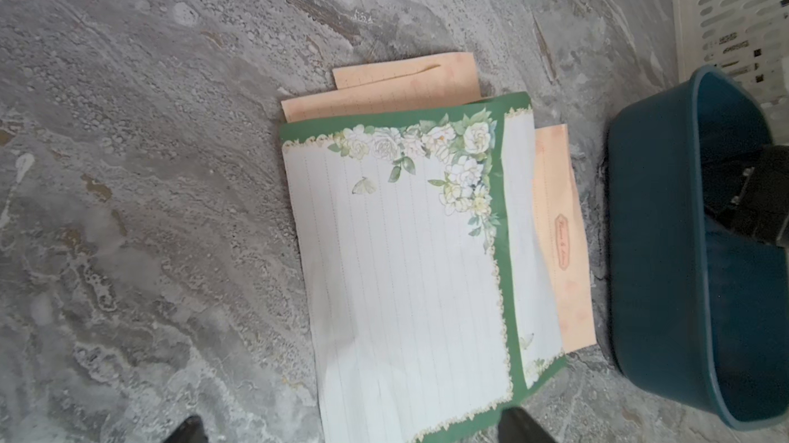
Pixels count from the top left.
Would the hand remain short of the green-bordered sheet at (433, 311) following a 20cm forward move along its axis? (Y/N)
N
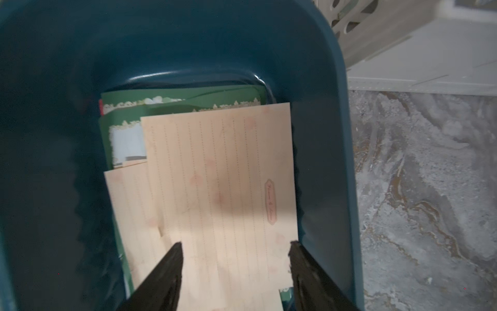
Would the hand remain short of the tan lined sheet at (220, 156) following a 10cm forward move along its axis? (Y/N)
N
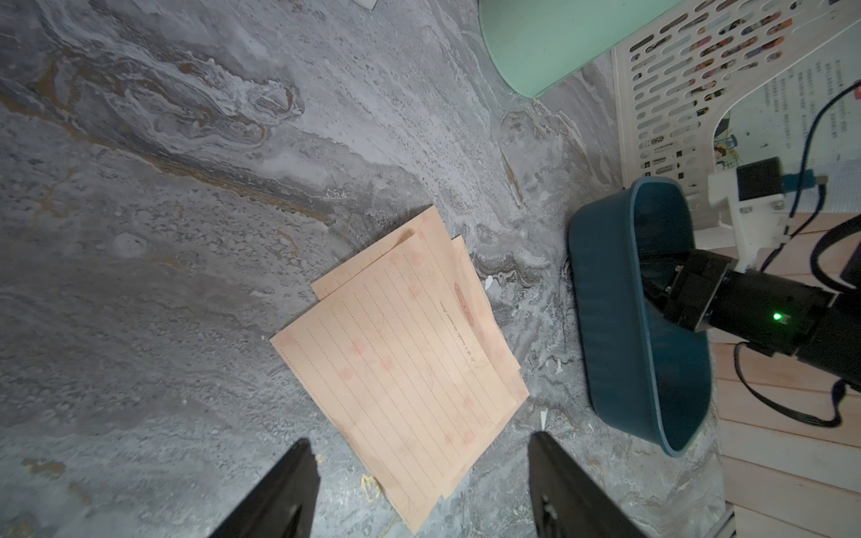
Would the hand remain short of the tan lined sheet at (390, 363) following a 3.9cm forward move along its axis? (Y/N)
Y
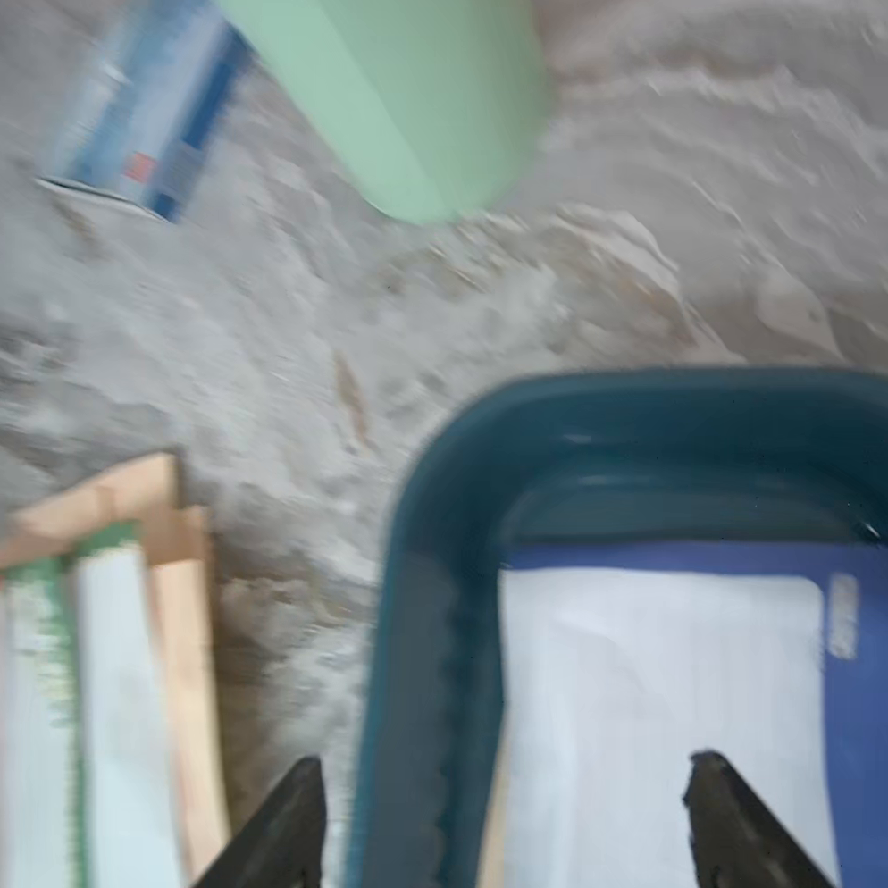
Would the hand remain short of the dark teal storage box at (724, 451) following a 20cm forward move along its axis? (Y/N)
N
